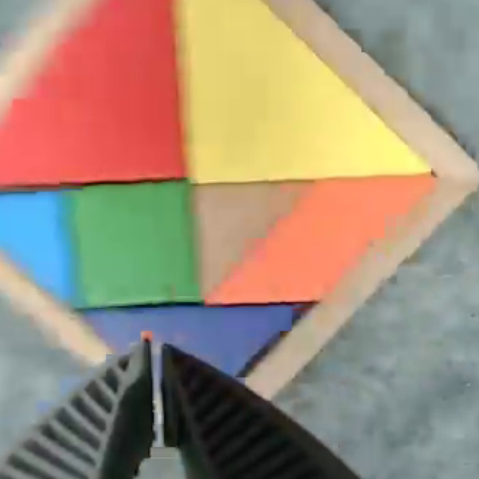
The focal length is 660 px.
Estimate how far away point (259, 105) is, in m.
0.18
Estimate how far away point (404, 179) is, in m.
0.18
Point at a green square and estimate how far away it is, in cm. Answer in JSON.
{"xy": [132, 227], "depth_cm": 18.2}
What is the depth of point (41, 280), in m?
0.19
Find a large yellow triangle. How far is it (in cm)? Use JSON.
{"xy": [269, 113], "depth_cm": 17.7}
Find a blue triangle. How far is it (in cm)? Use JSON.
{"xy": [16, 222], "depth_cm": 18.3}
